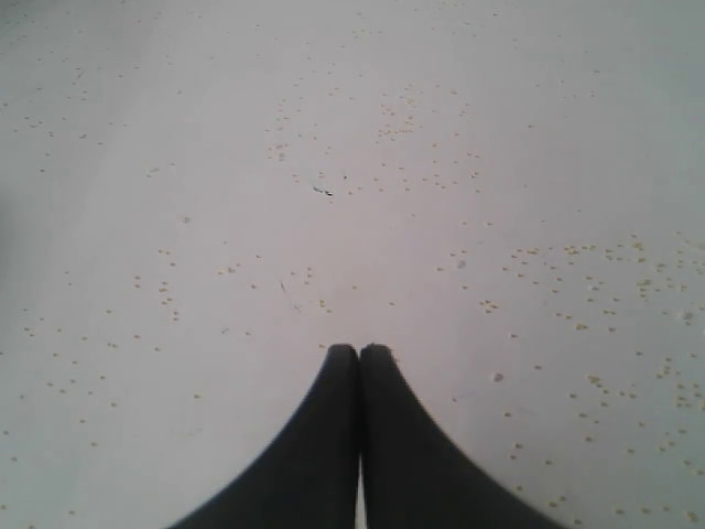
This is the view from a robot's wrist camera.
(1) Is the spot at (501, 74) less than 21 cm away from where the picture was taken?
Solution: no
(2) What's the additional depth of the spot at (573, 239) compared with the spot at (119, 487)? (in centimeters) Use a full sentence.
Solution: From the camera, the spot at (573, 239) is more distant than the spot at (119, 487) by 5.7 cm.
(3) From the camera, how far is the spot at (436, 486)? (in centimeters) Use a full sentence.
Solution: The spot at (436, 486) appears at a camera distance of 6.7 cm.
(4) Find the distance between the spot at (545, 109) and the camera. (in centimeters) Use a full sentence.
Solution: From where the picture was taken, the spot at (545, 109) is about 35.1 cm away.
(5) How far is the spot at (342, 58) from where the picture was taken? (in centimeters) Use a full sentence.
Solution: The spot at (342, 58) has a depth from the camera of 41.8 cm.
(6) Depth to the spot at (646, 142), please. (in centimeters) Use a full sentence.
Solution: Relative to the camera, the spot at (646, 142) sits at a depth of 32.0 cm.
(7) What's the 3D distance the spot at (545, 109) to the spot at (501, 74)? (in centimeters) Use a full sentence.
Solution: A straight line from the spot at (545, 109) to the spot at (501, 74) would be 4.8 cm long.
